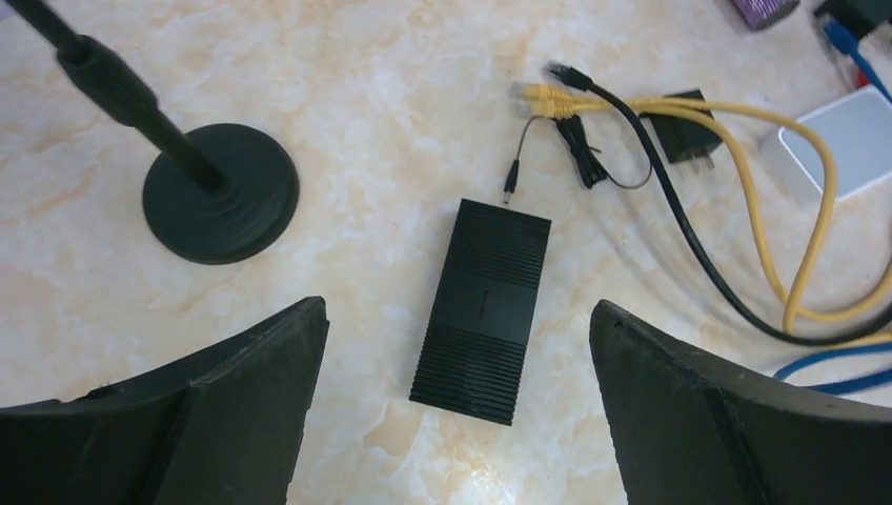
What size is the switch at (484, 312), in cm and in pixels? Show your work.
Real size ≈ 13.7 cm
Endpoints: (459, 412), (511, 210)
Size in pixels = √((511 - 459)² + (412 - 210)²) = 209 px
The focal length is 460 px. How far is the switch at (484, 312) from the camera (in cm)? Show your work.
Distance from the camera = focal length · real size / size in pixels = 460 · 13.7 / 209 = 30.2 cm
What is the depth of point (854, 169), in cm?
34.2
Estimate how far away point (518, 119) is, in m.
0.37
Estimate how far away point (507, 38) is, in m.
0.39
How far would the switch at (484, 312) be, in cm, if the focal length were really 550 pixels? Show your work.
Distance from the camera = focal length · real size / size in pixels = 550 · 13.7 / 209 = 36.1 cm
